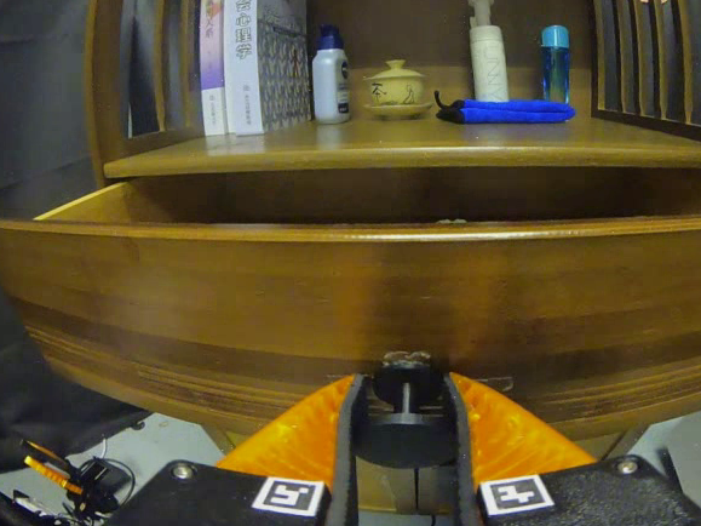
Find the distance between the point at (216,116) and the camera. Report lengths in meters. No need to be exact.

Roughly 0.43m

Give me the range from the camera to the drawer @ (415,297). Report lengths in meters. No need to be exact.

Roughly 0.15m

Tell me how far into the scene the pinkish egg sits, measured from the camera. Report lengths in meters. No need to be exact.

No pinkish egg in this image

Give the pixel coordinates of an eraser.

No eraser in this image

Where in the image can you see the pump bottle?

(487,53)

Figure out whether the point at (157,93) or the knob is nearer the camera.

The knob

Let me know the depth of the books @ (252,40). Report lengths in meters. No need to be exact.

Roughly 0.34m

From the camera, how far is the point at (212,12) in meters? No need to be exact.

Roughly 0.36m

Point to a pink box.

Not in the image

